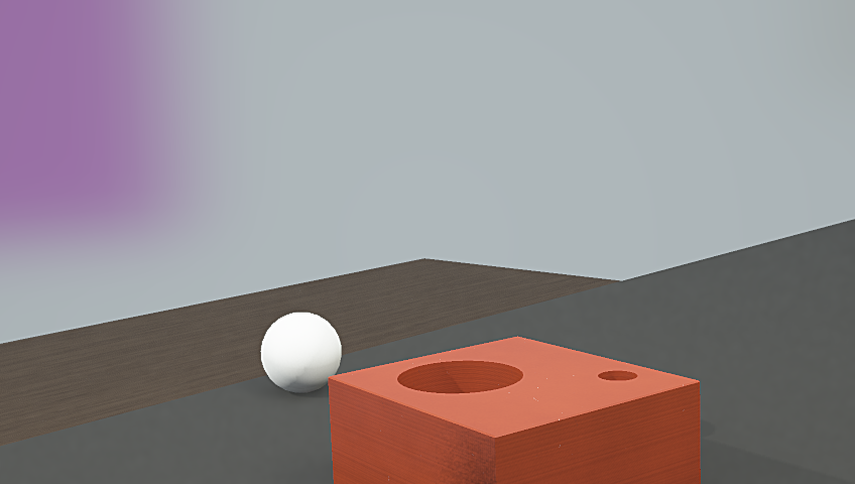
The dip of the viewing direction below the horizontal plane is 8°.
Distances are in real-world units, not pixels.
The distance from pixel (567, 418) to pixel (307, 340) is 23.7 cm.
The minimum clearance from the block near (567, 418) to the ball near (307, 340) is 12.6 cm.
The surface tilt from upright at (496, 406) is 90°.
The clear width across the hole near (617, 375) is 1.5 cm.
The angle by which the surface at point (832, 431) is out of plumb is 90°.
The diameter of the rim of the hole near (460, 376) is 4.9 cm.
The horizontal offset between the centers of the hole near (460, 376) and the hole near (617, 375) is 6.0 cm.
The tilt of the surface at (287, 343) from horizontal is 63°.
